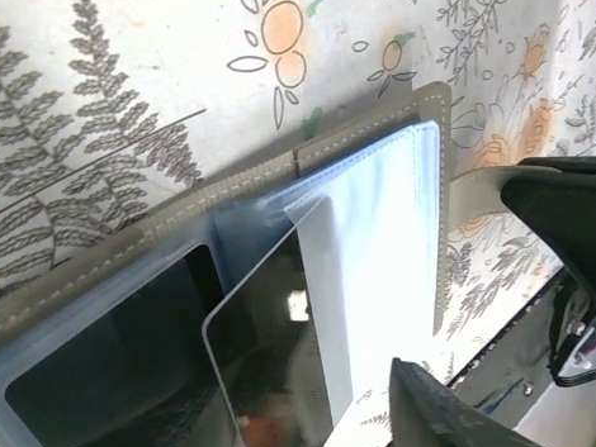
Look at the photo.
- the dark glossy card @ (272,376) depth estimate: 151mm
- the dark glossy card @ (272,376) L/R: left
